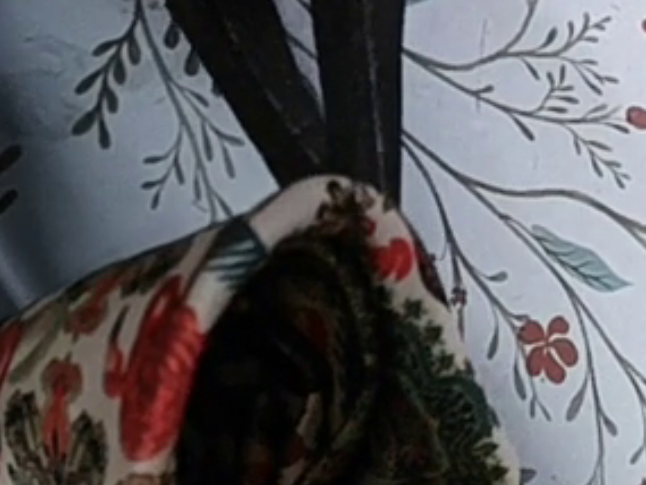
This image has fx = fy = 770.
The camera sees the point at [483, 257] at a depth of 163 mm.
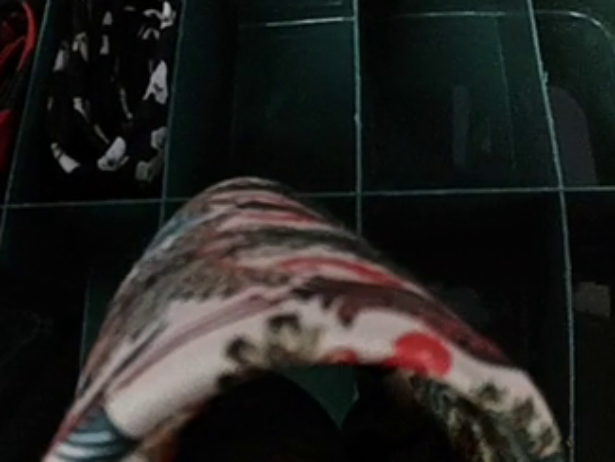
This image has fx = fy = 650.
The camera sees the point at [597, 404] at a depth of 216 mm.
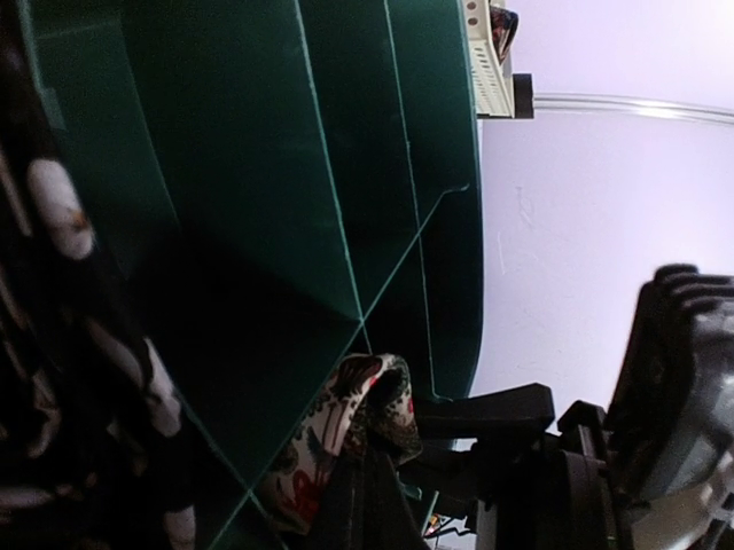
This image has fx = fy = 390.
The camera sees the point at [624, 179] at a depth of 677 mm.
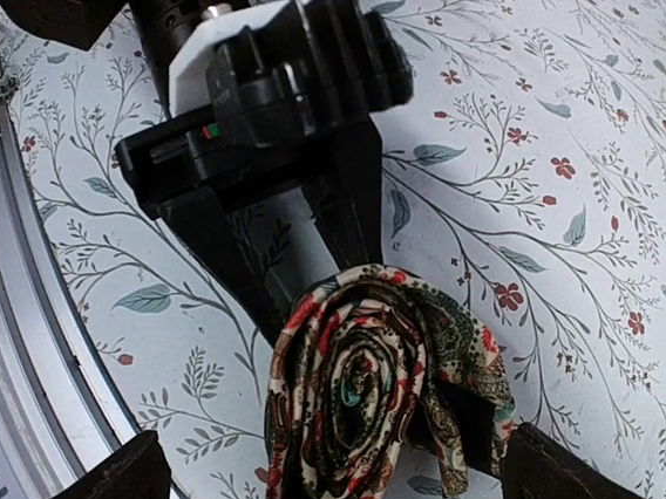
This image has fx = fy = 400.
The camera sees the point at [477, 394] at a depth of 123 mm.
